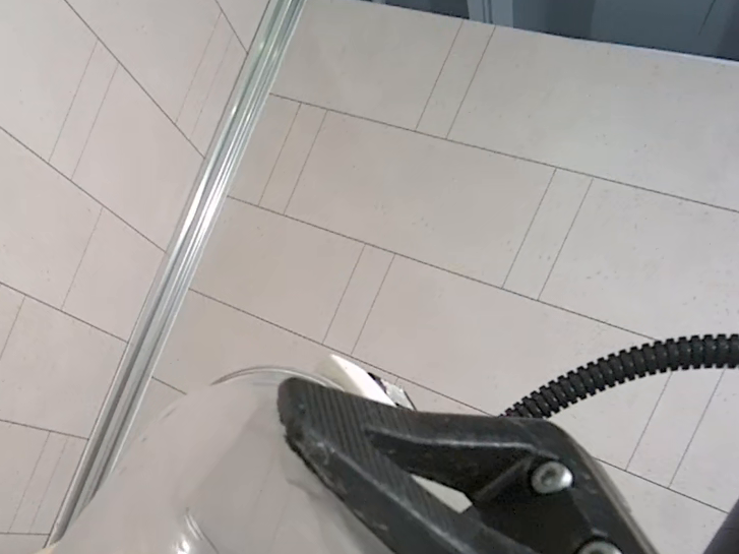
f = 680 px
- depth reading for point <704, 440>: 767 millimetres
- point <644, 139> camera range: 863 millimetres
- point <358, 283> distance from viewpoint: 862 millimetres
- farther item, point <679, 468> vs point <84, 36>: point <679, 468>
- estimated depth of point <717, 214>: 832 millimetres
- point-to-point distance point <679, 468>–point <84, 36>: 711 millimetres
